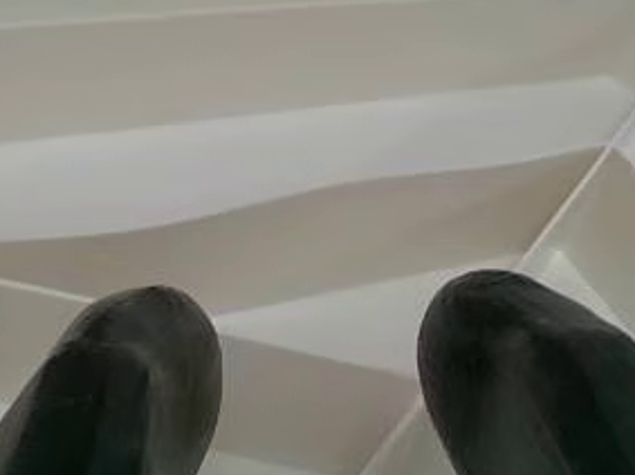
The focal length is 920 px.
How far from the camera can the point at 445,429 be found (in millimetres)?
99

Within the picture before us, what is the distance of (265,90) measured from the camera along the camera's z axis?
0.706 feet

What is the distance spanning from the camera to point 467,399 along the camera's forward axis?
9.2 cm

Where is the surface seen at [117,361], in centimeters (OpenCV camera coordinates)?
(-1.7, 1.0, 7.3)

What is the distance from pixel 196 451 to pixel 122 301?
0.058 feet

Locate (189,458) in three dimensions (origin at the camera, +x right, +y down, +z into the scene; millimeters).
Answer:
(-13, 22, 90)

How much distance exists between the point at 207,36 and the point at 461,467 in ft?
0.438

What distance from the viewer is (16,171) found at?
0.189 metres

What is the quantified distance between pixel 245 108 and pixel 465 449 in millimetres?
136

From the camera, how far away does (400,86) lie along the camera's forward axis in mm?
243

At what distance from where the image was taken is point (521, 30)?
26.0 centimetres

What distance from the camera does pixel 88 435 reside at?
0.211 ft

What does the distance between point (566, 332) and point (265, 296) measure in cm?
10.3

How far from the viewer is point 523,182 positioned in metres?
0.209

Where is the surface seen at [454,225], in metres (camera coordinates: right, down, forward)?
(0.029, -0.002, 0.199)

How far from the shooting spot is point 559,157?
201mm
